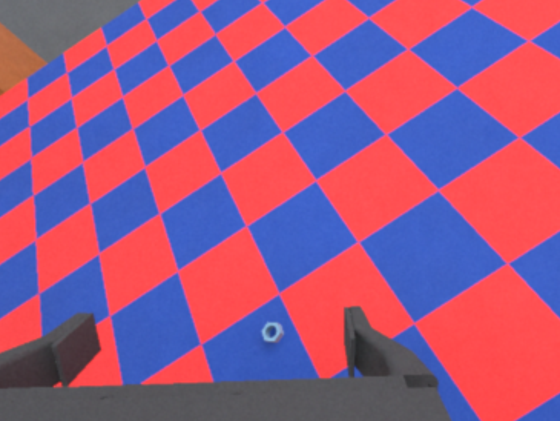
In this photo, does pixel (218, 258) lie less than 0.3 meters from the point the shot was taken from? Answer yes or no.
Yes.

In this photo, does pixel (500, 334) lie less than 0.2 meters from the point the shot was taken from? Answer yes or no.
Yes.

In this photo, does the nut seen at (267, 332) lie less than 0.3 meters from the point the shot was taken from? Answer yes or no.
Yes.

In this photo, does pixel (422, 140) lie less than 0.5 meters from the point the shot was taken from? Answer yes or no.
Yes.

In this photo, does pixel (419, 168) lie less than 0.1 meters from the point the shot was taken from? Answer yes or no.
No.

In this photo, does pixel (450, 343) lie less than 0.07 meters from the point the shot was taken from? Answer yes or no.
No.

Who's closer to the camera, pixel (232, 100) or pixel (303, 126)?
Pixel (303, 126).

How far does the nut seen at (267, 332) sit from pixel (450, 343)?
About 0.094 meters.

